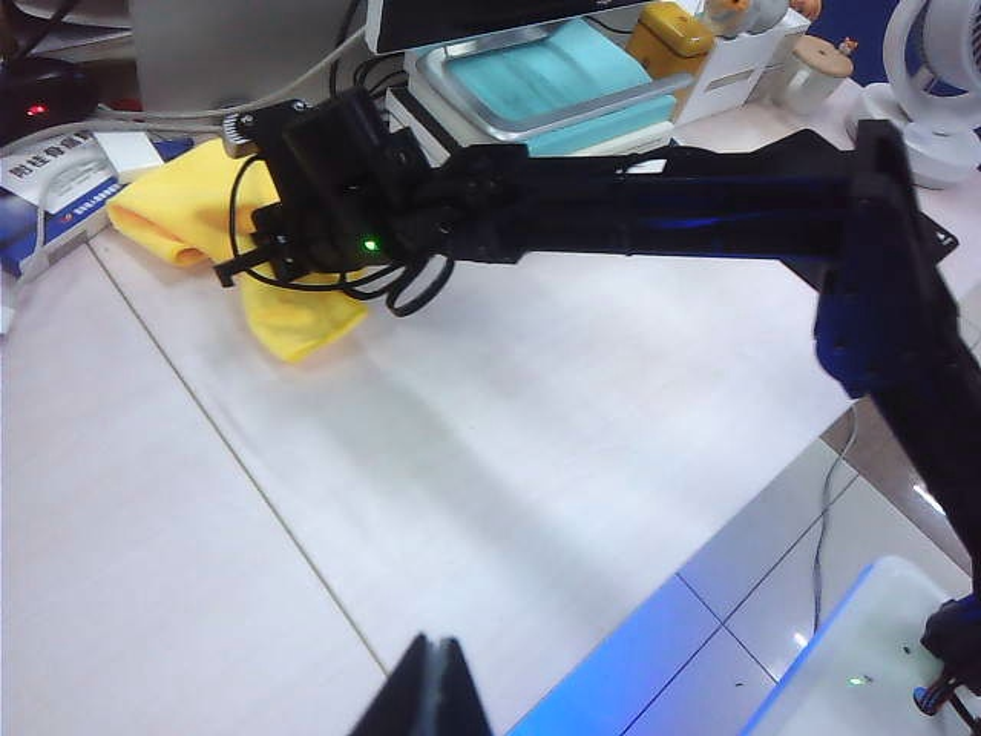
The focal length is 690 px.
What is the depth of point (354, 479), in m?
0.512
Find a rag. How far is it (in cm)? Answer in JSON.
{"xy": [299, 315], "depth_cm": 55.7}
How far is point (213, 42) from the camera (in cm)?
63.1
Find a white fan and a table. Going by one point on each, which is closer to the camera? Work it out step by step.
White fan: pixel (935, 46), depth ≈ 88.8 cm
Table: pixel (506, 431), depth ≈ 57.4 cm
Depths: 57.4 < 88.8
Closer: table
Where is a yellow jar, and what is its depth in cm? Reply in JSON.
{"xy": [675, 34], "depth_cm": 81.9}
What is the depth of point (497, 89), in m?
0.702
